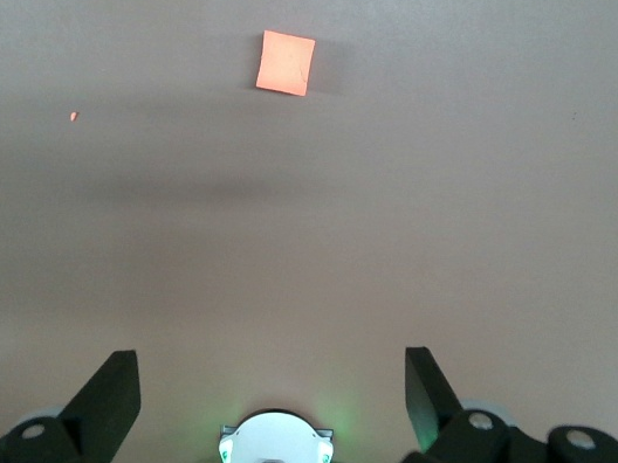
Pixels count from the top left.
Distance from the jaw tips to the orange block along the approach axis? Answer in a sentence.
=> Along the gripper's pointing direction, the orange block lies ahead of the fingertips by 15.9 inches.
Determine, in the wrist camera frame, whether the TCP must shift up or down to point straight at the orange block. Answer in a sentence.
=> Pointing the TCP at the orange block means moving it in the image up.
